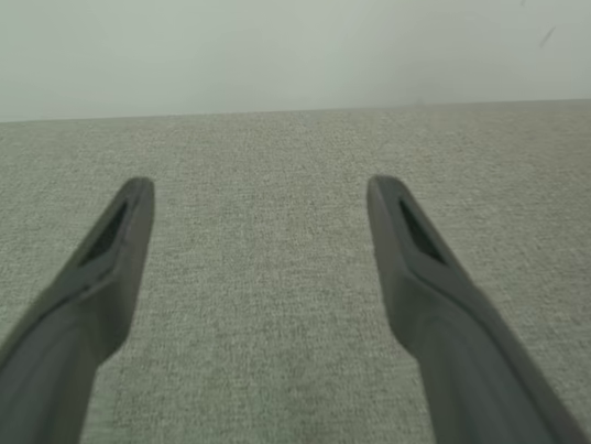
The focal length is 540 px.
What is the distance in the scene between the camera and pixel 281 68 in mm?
482

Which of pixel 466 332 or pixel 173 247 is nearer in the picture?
pixel 466 332

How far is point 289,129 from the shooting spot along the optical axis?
0.320 m

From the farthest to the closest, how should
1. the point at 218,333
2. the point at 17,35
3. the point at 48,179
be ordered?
the point at 17,35
the point at 48,179
the point at 218,333

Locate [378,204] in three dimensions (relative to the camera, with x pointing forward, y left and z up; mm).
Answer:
(100, -15, 3)

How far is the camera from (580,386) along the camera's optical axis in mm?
170

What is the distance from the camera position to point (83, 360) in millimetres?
77

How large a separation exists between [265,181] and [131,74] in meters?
0.271

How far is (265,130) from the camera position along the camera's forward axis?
316mm

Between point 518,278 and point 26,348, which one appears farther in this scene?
point 518,278

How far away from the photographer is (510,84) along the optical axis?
52.1 centimetres

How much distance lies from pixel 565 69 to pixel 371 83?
0.191 metres

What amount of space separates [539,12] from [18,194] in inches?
18.30

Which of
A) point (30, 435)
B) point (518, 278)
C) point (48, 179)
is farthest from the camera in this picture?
point (48, 179)

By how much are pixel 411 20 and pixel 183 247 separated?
353 mm

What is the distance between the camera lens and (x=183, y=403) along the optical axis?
16.3 cm

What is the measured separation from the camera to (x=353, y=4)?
45.9 cm

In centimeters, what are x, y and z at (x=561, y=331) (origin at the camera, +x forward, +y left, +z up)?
(18.6, -8.5, -3.4)

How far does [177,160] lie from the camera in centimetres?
27.9

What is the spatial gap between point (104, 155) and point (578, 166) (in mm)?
246

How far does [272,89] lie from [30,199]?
0.942ft

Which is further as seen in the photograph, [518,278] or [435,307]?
[518,278]

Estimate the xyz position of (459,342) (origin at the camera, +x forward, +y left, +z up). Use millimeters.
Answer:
(74, -21, -15)
